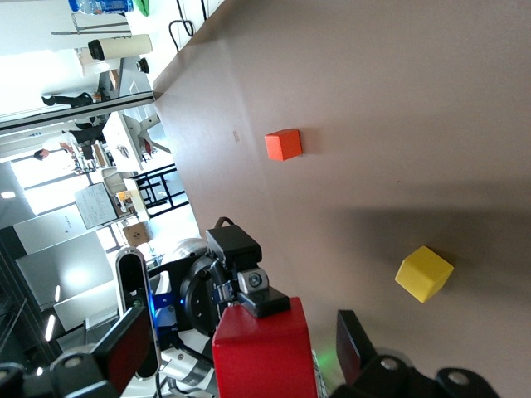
Jaw opening for the yellow block located at (x=423, y=274) (mm)? Answer in a sentence.
The yellow block located at (x=423, y=274) is approximately 62 mm in width.
Which is closer to where the photo was taken from, the yellow block located at (x=423, y=274) or the red block located at (x=262, y=356)? Answer in a sentence.
Of the yellow block located at (x=423, y=274) and the red block located at (x=262, y=356), the camera is closer to the red block.
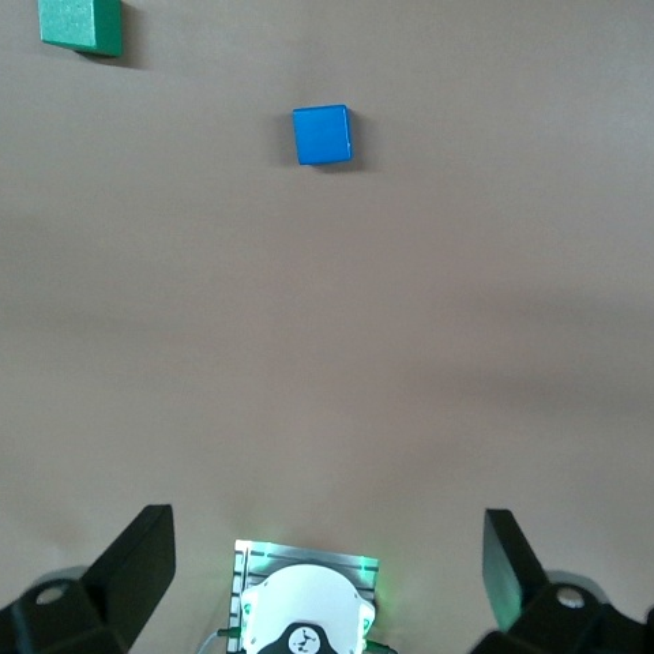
Jaw opening for the blue cube located at (x=322, y=132) (mm)? Answer in a sentence.
The blue cube located at (x=322, y=132) is approximately 49 mm in width.
